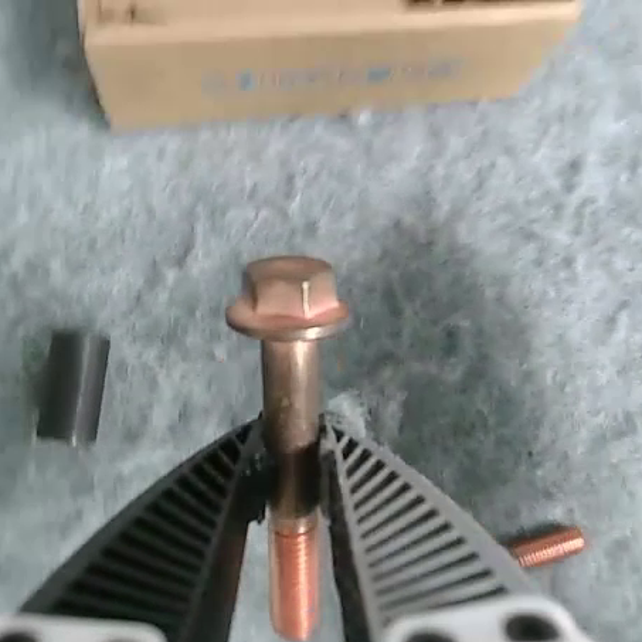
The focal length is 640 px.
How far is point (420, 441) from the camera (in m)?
0.229
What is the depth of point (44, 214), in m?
0.233
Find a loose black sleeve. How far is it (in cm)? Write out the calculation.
Location: (75, 387)
Edges: (63, 441), (80, 329)
Size in the image = sqrt((80 - 63)^2 + (441 - 329)^2) = 113 px
True size: about 3.9 cm
Distance from the camera = focal length * true size / size in the image = 640 * 3.9 / 113 = 22.1 cm
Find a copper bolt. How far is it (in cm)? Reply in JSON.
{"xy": [289, 356], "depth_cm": 11.4}
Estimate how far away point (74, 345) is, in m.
0.223
